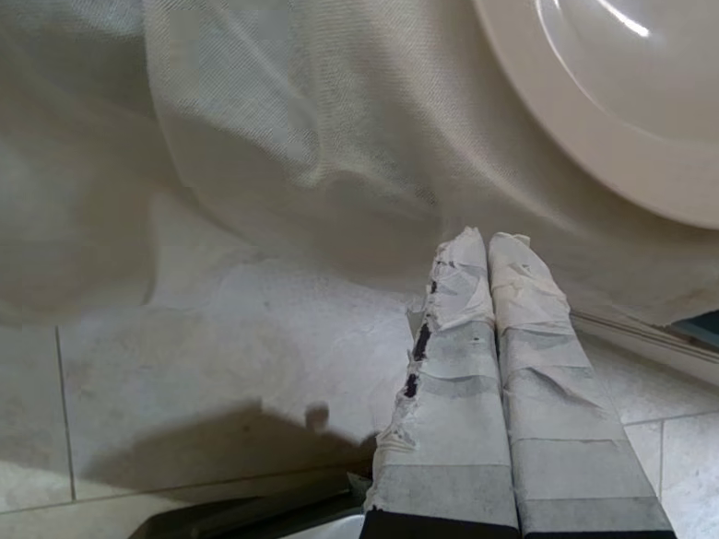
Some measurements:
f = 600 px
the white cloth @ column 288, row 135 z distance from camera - 8 inches
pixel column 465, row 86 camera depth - 7 inches
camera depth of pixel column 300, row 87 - 7 inches
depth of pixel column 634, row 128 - 7 inches
